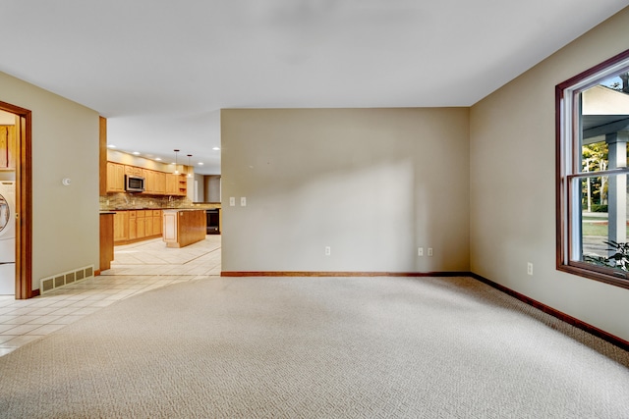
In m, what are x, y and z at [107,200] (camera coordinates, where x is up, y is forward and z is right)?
(0.23, 7.20, -5.45)

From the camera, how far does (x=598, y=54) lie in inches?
82.7

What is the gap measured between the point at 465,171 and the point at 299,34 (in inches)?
114

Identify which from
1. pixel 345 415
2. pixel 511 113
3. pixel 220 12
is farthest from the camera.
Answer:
pixel 511 113

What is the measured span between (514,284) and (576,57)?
2.21 metres

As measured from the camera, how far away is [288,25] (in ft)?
6.81

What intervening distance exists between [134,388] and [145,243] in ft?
21.7

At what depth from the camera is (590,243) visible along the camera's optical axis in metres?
2.33

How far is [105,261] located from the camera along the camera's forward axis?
429 centimetres

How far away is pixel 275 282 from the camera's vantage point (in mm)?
3615

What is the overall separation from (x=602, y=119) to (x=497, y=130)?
1067mm

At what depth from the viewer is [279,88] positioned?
3195mm

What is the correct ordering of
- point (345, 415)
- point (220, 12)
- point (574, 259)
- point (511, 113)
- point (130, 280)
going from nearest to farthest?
point (345, 415) → point (220, 12) → point (574, 259) → point (511, 113) → point (130, 280)

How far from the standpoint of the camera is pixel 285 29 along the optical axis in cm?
213

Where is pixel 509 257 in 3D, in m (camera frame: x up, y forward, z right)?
(-0.54, 3.07, 2.19)

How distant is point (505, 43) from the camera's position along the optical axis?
7.55 feet

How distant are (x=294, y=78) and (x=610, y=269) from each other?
10.5 ft

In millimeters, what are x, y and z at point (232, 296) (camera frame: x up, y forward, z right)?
(-981, 3064, -920)

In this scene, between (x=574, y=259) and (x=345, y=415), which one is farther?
(x=574, y=259)

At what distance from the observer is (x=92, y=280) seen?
12.4 feet

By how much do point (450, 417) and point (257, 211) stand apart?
3.12 m

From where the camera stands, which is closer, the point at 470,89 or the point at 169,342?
the point at 169,342

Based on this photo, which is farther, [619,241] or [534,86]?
[534,86]
